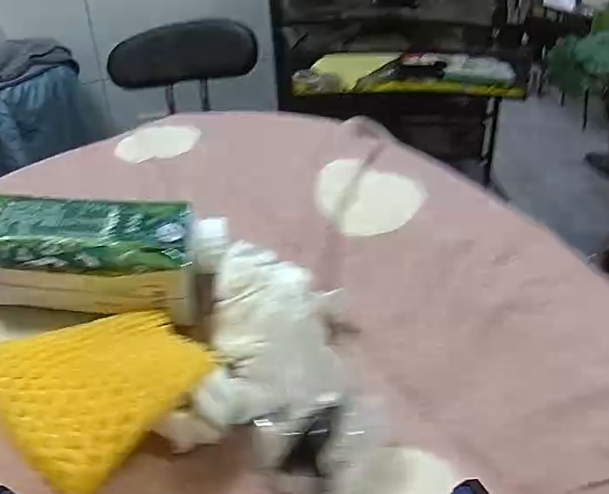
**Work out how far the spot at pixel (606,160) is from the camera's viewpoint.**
2540 mm.

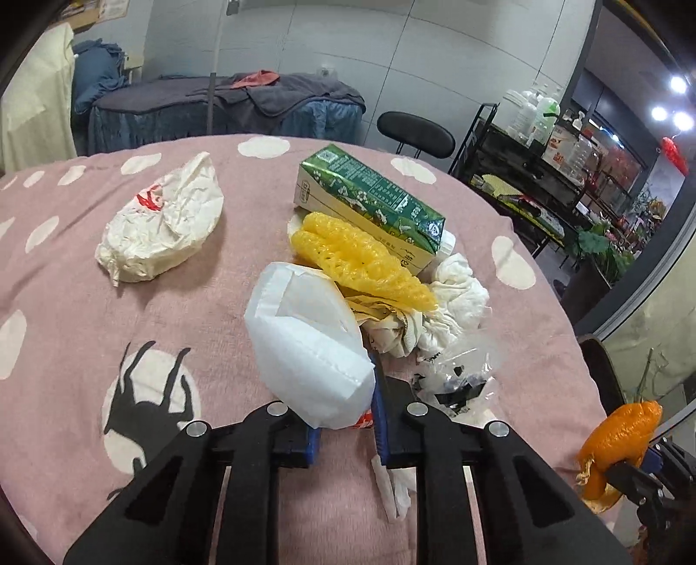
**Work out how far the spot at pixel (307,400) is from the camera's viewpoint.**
77 mm.

